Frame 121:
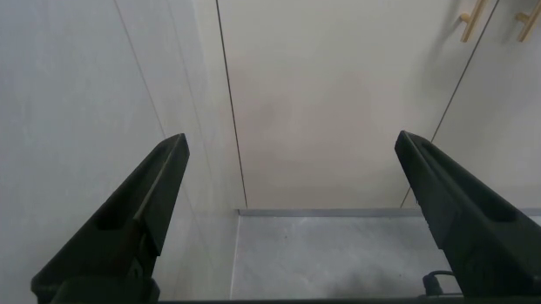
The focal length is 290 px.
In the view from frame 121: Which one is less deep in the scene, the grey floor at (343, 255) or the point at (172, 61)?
The point at (172, 61)
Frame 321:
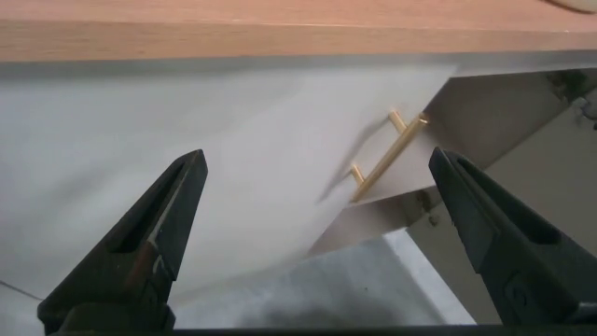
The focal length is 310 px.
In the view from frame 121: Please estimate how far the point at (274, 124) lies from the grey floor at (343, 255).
~438 mm
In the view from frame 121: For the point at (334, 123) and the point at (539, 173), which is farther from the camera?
The point at (539, 173)
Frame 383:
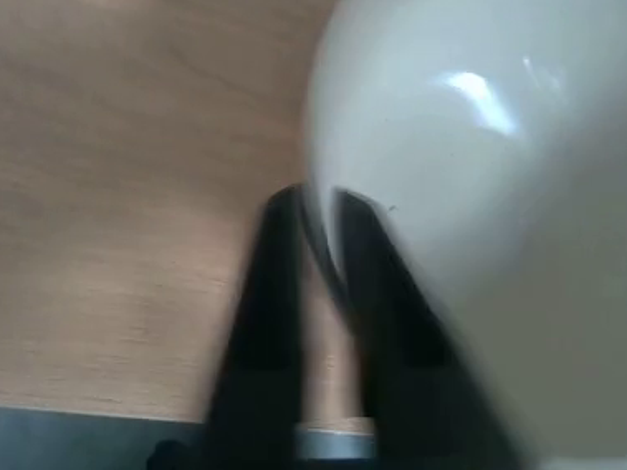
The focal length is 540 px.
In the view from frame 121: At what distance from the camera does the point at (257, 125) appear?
~553 mm
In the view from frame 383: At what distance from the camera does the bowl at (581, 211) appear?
~175 mm
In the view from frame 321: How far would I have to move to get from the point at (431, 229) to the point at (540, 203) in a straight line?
~277 mm
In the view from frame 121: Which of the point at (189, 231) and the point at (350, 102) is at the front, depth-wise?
The point at (189, 231)
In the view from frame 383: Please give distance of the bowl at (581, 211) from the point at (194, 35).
~130 mm
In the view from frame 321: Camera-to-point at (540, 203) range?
~578 mm
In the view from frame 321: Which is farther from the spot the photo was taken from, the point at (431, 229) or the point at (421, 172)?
The point at (431, 229)
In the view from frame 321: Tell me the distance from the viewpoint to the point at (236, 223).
~344 mm
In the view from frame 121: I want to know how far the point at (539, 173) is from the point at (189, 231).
~790 mm
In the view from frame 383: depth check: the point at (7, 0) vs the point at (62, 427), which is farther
The point at (62, 427)
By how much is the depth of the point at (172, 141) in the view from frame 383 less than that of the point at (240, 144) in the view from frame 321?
76 mm
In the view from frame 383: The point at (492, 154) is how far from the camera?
~172 mm
